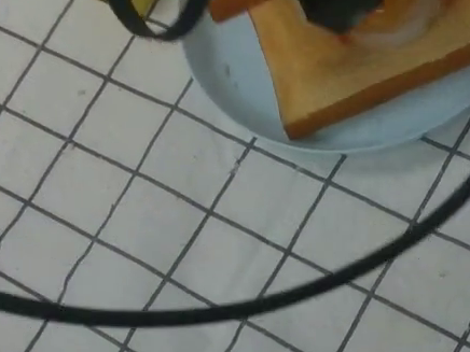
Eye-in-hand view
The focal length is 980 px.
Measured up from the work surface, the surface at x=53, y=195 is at 0 centimetres.
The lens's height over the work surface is 43 centimetres.
